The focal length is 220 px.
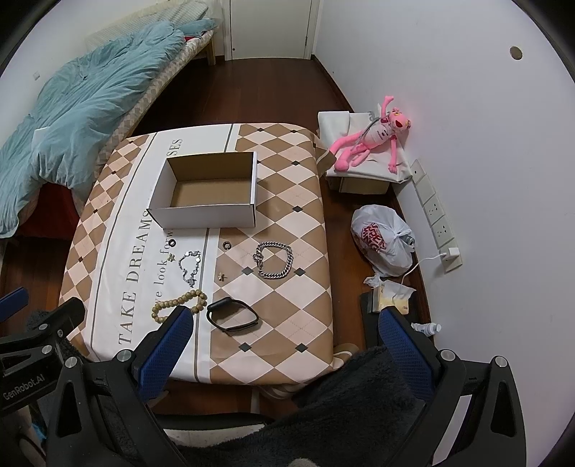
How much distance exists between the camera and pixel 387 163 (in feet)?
2.689

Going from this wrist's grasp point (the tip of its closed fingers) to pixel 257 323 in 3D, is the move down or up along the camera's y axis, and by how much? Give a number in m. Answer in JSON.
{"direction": "down", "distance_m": 0.079}

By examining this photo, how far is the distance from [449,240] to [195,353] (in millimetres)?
761

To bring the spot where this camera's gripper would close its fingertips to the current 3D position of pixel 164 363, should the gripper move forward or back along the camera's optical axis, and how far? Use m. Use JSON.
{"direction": "back", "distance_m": 0.057}

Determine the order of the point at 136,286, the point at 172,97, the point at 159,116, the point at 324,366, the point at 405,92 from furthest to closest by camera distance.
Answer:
the point at 172,97 > the point at 159,116 > the point at 405,92 > the point at 136,286 > the point at 324,366

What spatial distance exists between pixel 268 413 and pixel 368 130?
1145mm

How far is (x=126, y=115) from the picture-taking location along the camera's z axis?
53.8 centimetres

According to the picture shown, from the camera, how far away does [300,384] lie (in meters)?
0.289

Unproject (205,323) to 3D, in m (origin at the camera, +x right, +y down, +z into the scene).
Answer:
(-0.121, 0.120, 0.307)

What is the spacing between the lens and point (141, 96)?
0.589m

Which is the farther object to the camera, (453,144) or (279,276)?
(453,144)

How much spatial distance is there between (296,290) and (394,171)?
2.398 ft

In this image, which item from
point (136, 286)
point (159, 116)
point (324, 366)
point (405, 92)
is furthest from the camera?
point (159, 116)

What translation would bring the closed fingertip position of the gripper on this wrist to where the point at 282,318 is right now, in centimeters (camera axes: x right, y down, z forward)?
(-0.6, 7.4, 19.1)

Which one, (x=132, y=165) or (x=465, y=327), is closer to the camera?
(x=132, y=165)

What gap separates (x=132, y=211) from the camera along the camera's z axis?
37.9 cm

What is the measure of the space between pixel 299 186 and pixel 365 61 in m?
1.095

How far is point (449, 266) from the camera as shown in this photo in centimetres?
58.8

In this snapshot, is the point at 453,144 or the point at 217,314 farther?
the point at 453,144

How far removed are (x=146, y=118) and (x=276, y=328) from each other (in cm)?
170.2

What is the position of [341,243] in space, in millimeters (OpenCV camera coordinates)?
(226, -3, 872)

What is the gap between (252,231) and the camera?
0.378 metres

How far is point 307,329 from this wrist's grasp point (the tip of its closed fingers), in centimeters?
20.9

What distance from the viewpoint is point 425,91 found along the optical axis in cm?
54.2

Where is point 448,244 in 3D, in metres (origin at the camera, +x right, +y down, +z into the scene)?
(0.543, 0.000, 0.594)

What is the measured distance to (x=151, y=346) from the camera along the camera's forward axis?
0.231ft

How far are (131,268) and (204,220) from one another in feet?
0.556
